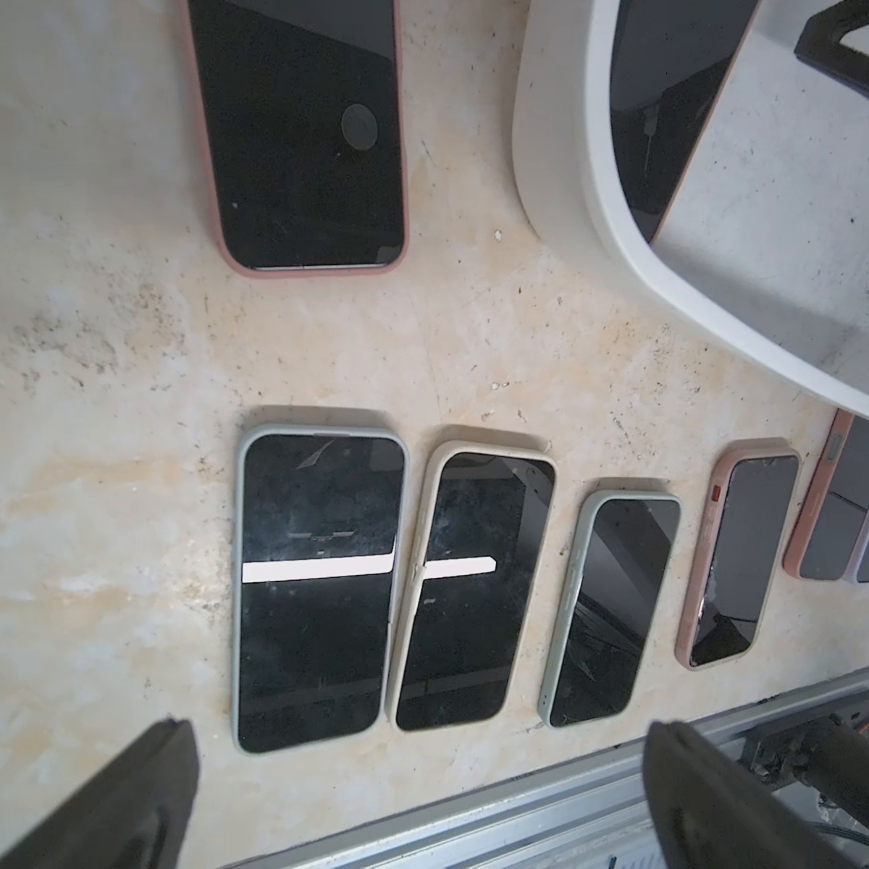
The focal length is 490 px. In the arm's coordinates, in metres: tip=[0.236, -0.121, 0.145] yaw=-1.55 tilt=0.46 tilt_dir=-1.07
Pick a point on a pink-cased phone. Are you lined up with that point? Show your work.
Pink-cased phone: at (192, 67)
Going straight down, the gripper lands at: (283, 509)
Offset right in the image ≈ -0.020 m
Offset up in the image ≈ 0.149 m
Image right, in the arm's axes = (cos(yaw), sin(yaw)) = (cos(-1.55), sin(-1.55)) = (0.021, -1.000)
Image up, in the arm's axes = (-sin(yaw), cos(yaw)) = (1.000, 0.021)
Move = offset right × image right + offset up × image up = -0.020 × (0.021, -1.000) + 0.149 × (1.000, 0.021) = (0.149, 0.023) m
Target = tip + move = (0.236, -0.121) + (0.149, 0.023) = (0.385, -0.098) m
Length of the move = √(0.149² + 0.023²) = 0.151 m
Lined up (within 0.02 m)? 0.151 ≥ 0.02, so no
